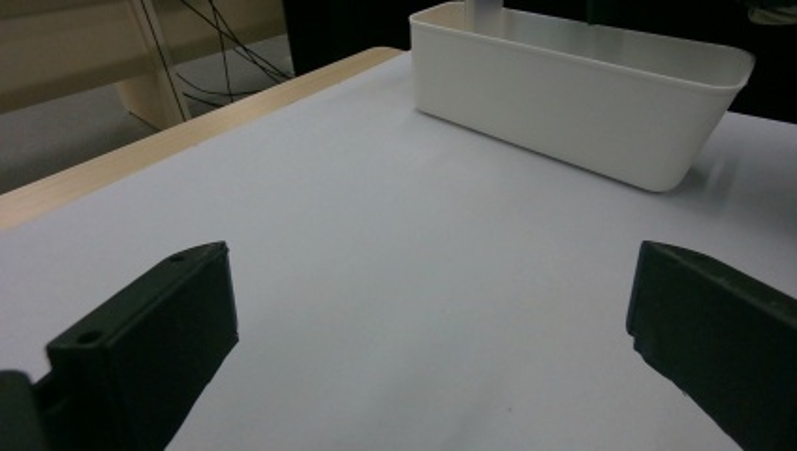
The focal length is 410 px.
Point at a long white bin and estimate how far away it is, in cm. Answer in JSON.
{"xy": [608, 98], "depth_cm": 31.1}
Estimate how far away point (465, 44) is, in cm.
36.2
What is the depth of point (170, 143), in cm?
43.5
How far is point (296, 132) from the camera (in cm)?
42.2
